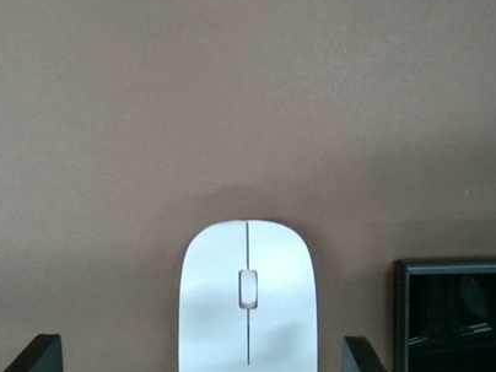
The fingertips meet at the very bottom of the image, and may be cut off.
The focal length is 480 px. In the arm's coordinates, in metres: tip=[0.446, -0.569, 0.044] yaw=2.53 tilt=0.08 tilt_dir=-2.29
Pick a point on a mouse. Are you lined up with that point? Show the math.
Mouse: pixel (246, 343)
Going straight down, the gripper lands at: (205, 341)
Offset right in the image ≈ 0.015 m
Offset up in the image ≈ 0.000 m
Image right, in the arm's axes = (cos(yaw), sin(yaw)) = (cos(2.53), sin(2.53)) = (-0.819, 0.574)
Image up, in the arm's axes = (-sin(yaw), cos(yaw)) = (-0.574, -0.819)
Move = offset right × image right + offset up × image up = 0.015 × (-0.819, 0.574) + 0.000 × (-0.574, -0.819) = (-0.012, 0.009) m
Goal = tip + move = (0.446, -0.569) + (-0.012, 0.009) = (0.434, -0.560) m
Length of the move = √((-0.012)² + 0.009²) = 0.015 m
Lined up (within 0.02 m)? 0.015 < 0.02, so yes
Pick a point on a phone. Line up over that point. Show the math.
Phone: pixel (484, 338)
Going straight down, the gripper lands at: (205, 341)
Offset right in the image ≈ 0.117 m
Offset up in the image ≈ -0.005 m
Image right, in the arm's axes = (cos(yaw), sin(yaw)) = (cos(2.53), sin(2.53)) = (-0.819, 0.574)
Image up, in the arm's axes = (-sin(yaw), cos(yaw)) = (-0.574, -0.819)
Move = offset right × image right + offset up × image up = 0.117 × (-0.819, 0.574) + (-0.005) × (-0.574, -0.819) = (-0.093, 0.071) m
Goal = tip + move = (0.446, -0.569) + (-0.093, 0.071) = (0.353, -0.498) m
Length of the move = √((-0.093)² + 0.071²) = 0.117 m
Lined up before moving (within 0.02 m)? 0.117 ≥ 0.02, so no
